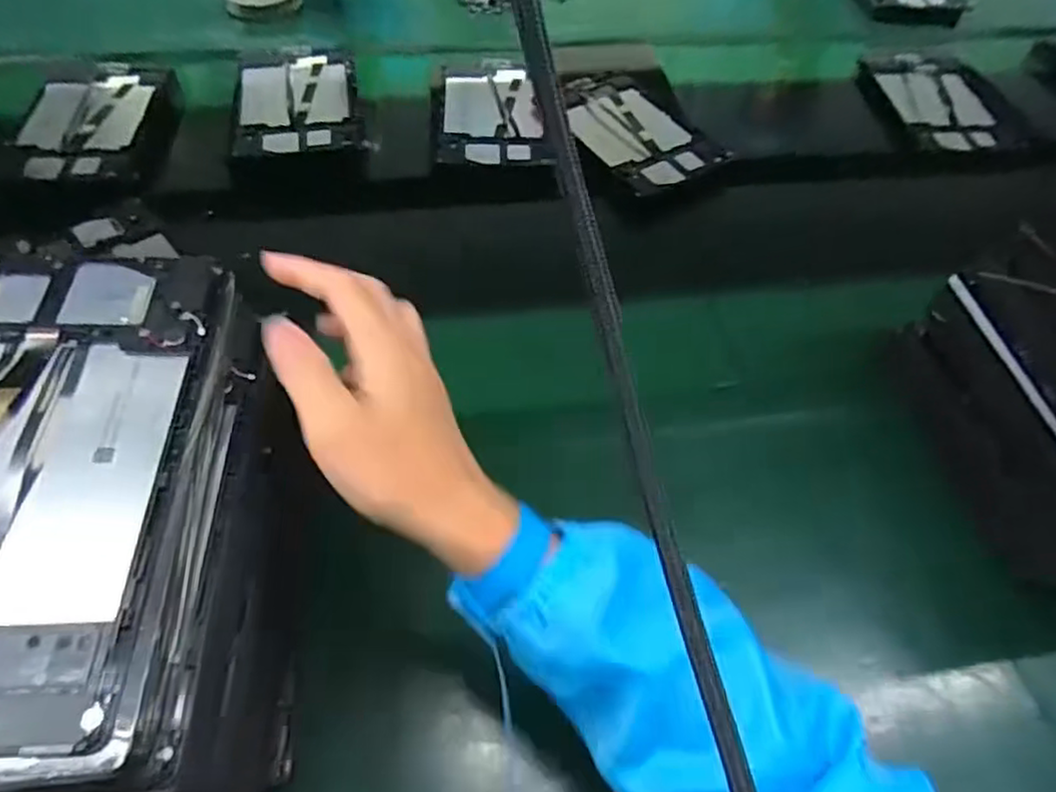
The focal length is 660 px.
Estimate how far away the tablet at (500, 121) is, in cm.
87.0
